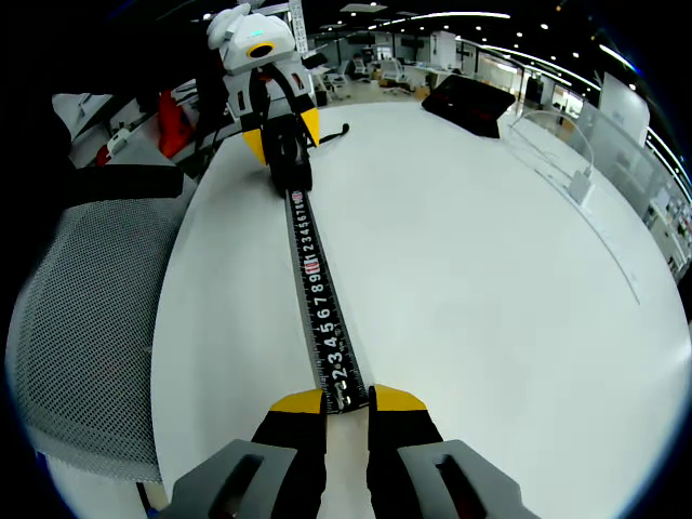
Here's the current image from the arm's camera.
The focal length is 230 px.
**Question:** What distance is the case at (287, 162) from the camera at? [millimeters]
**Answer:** Around 218 millimeters

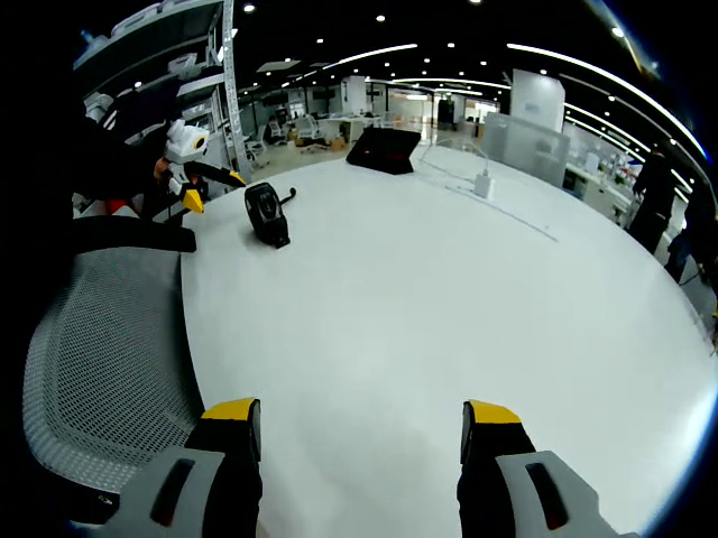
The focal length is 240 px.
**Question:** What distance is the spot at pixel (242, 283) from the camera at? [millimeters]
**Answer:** Around 278 millimeters

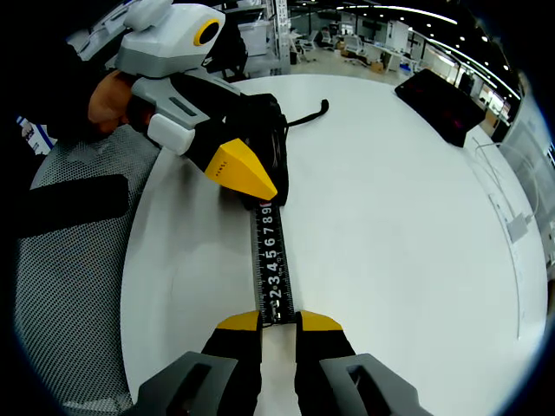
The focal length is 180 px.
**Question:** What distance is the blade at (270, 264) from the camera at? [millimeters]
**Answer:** Around 119 millimeters

